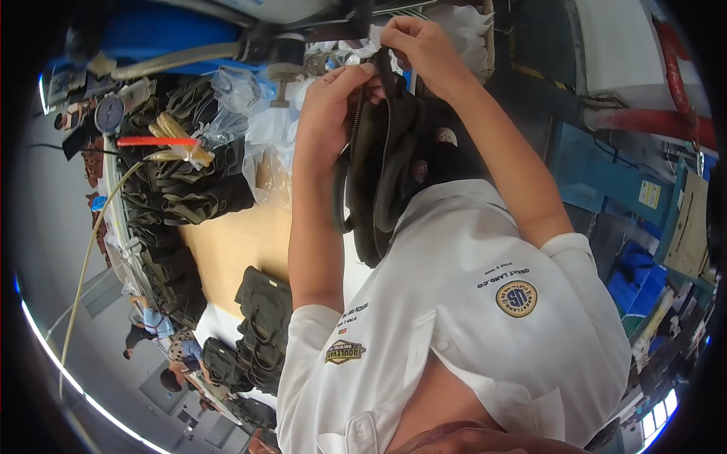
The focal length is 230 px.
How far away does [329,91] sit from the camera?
211mm

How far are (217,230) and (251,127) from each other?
47.6 centimetres

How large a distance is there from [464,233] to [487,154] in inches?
4.46

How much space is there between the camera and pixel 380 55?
211 millimetres

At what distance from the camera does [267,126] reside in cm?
38.8

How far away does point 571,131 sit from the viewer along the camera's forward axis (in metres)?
0.837

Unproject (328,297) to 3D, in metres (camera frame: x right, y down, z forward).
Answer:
(-0.060, 0.116, 0.331)

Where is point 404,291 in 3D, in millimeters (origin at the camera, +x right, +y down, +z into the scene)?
(40, 82, 256)

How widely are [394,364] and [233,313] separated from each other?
3.046 ft

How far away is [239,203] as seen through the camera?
0.552 meters

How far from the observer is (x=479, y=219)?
32.7 centimetres

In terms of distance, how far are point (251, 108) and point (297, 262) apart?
28.7 cm

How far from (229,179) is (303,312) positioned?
1.356 feet

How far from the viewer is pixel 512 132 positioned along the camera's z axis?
0.722 ft

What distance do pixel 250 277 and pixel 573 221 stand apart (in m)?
1.626

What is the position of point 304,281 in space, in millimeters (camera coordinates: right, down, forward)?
(-94, 89, 319)

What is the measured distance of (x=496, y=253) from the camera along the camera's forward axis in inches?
9.96

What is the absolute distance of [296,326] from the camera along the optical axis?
0.283 metres
